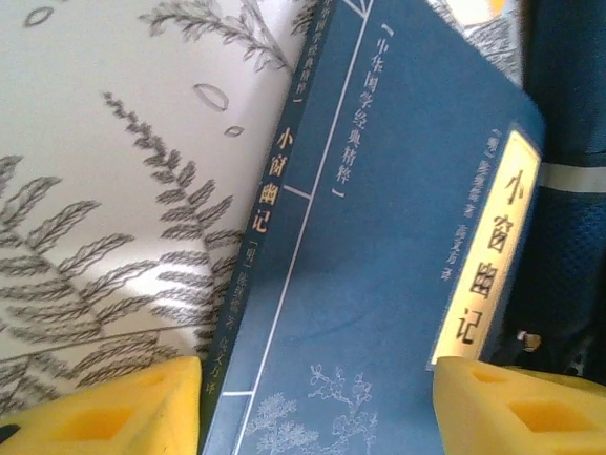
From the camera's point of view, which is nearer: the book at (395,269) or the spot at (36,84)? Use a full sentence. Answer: Looking at the book at (395,269) and the spot at (36,84), what sits nearer the lens is the spot at (36,84).
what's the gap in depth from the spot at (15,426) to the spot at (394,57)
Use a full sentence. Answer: Depth-wise, the spot at (394,57) exceeds the spot at (15,426) by 5 centimetres.
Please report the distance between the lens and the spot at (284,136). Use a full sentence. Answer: The spot at (284,136) appears at a camera distance of 10 centimetres.
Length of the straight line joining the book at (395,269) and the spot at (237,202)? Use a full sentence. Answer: Measured point to point, the book at (395,269) and the spot at (237,202) are 5 centimetres apart.
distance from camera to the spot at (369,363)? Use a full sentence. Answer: From where the picture was taken, the spot at (369,363) is about 13 centimetres away.
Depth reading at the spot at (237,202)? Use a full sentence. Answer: The camera depth at the spot at (237,202) is 10 centimetres.
